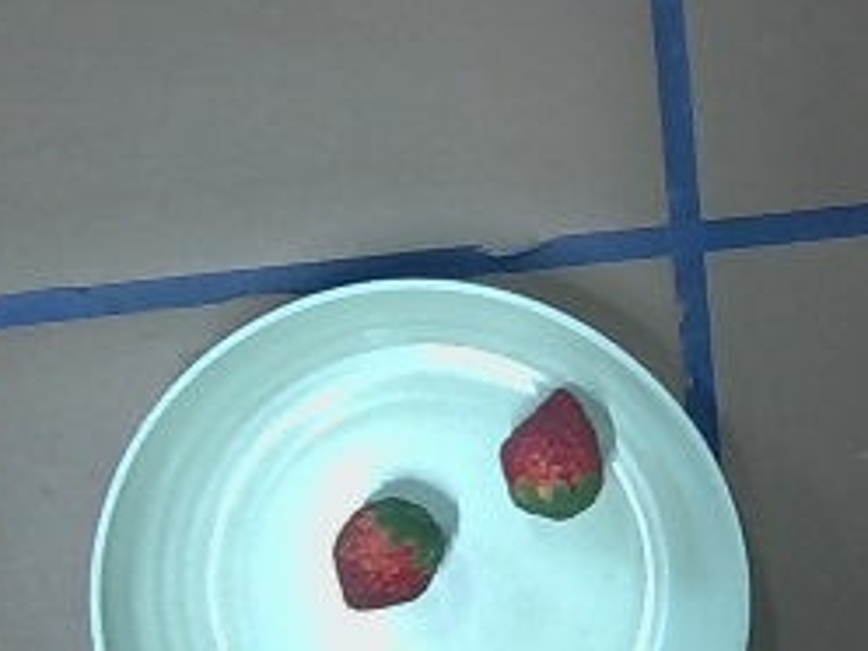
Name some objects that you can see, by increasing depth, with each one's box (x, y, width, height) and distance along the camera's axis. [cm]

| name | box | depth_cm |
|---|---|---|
| red strawberry | [500, 388, 102, 130] | 47.8 |
| red strawberry | [332, 497, 112, 112] | 48.2 |

